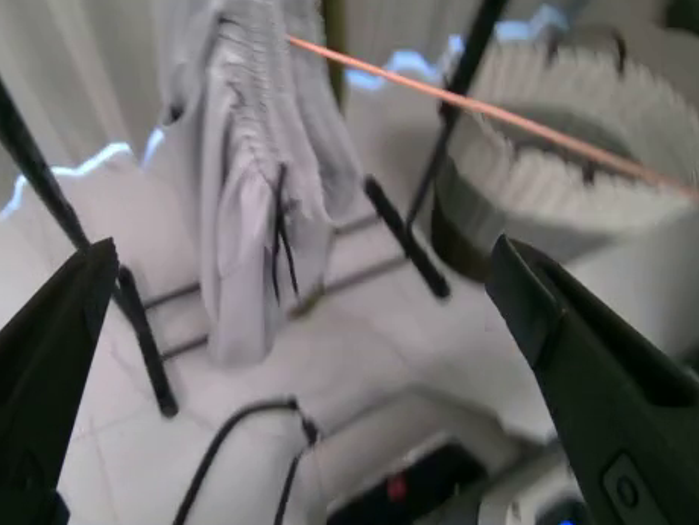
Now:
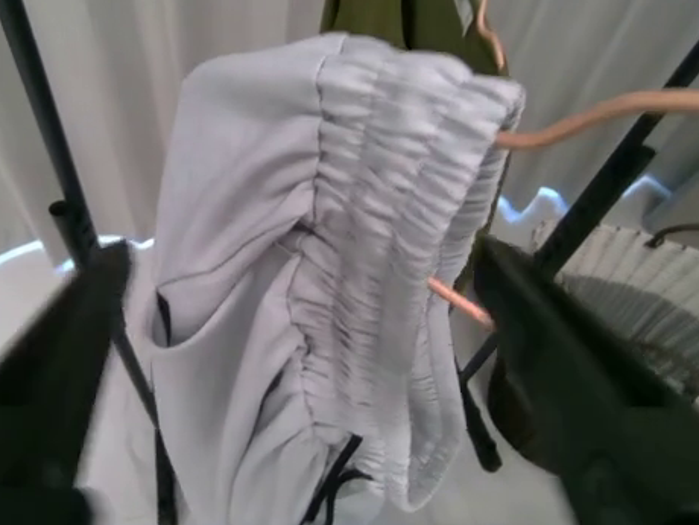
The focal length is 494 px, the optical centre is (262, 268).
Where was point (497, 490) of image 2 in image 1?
[448, 316]
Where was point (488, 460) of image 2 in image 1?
[439, 290]
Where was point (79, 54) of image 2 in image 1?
out of view
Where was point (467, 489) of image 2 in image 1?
[422, 318]
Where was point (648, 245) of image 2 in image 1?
[545, 60]
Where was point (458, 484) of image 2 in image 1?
[414, 316]
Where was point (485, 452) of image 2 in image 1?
[436, 285]
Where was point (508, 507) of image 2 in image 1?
[463, 325]
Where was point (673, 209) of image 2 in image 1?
[572, 34]
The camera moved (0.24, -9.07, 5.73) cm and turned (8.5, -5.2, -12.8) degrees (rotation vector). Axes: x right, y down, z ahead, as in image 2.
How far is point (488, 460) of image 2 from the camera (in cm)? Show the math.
In image 1: (439, 290)
Lens distortion: small
With the camera's turn undone = (439, 290) rotated by (-8.5, 5.2, 12.8) degrees = (478, 413)
Disparity in y = 413 - 460 = -47 px
Pixels from centre = 413 - 268 = 145 px
Depth = (focal length × move down - pixels from centre × move ahead) / disparity = (494 × (-9.07) - 145 × 5.73) / (-47) = (-4480.58 - 830.85) / (-47) = -5311.43 / (-47) = 113.0 cm
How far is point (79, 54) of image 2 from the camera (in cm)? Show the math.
In image 1: out of view, so can't triangulate
Estimated depth ≈ 101.3 cm
